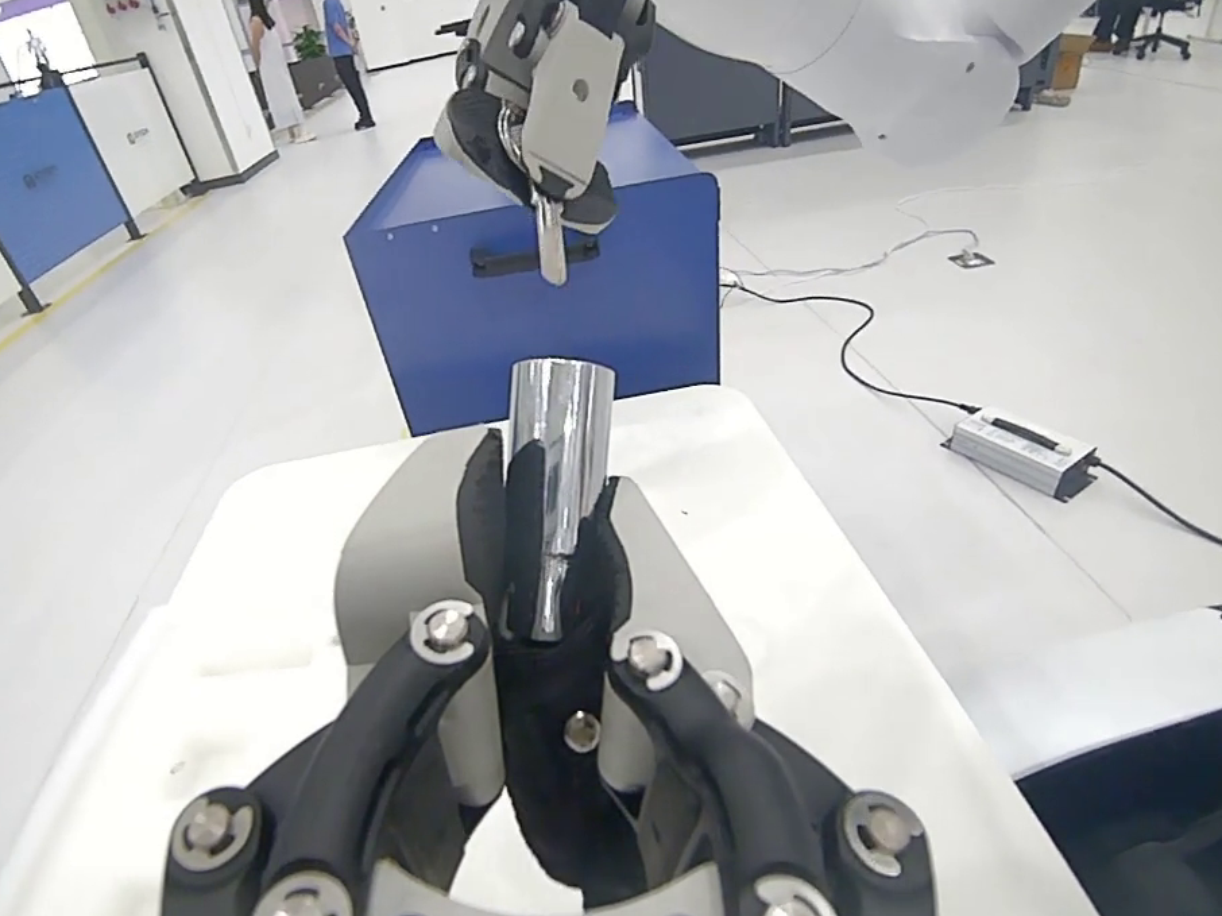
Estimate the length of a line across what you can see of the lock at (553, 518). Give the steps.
Actual size: about 5.2 cm
Edges: (545, 639), (565, 359)
Size in the image = sqrt((565 - 545)^2 + (639 - 359)^2) = 281 px
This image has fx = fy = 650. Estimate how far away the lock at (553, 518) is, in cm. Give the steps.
Distance = focal length * actual size / size in the image = 650 * 5.2 / 281 = 12.0 cm
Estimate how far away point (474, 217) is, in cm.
68.4
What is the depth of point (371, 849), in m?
0.07
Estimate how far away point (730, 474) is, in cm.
61.1
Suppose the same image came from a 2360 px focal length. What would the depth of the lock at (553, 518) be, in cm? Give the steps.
Distance = focal length * actual size / size in the image = 2360 * 5.2 / 281 = 43.7 cm
